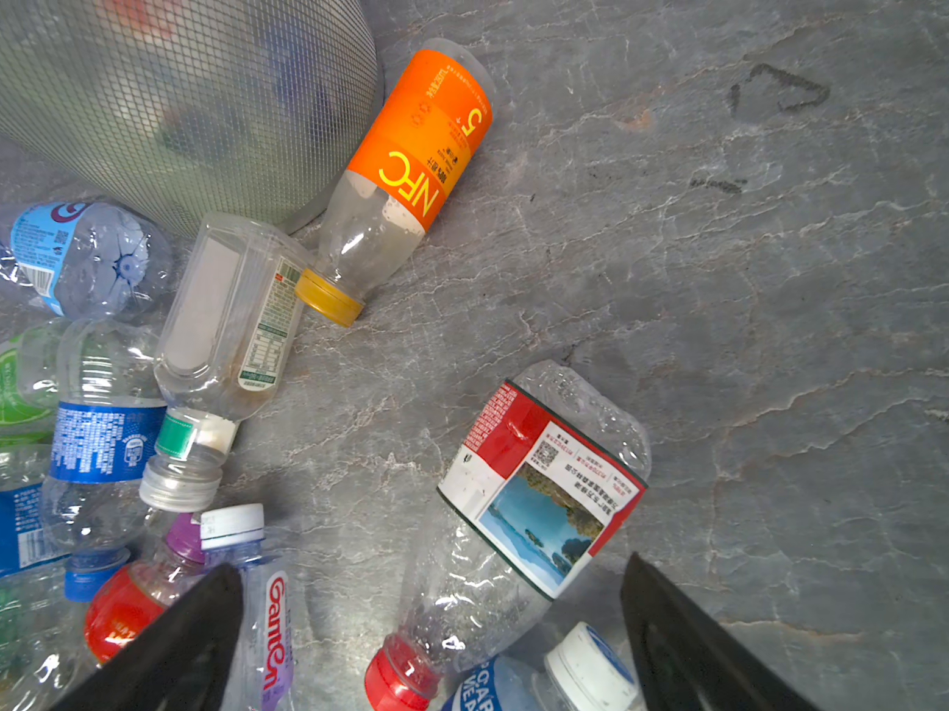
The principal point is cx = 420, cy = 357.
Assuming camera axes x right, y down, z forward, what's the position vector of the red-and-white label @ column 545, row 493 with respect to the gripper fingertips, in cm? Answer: (5.2, 1.0, 9.2)
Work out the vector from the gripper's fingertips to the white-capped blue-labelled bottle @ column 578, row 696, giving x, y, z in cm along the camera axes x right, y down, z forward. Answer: (5.9, 7.8, 6.9)
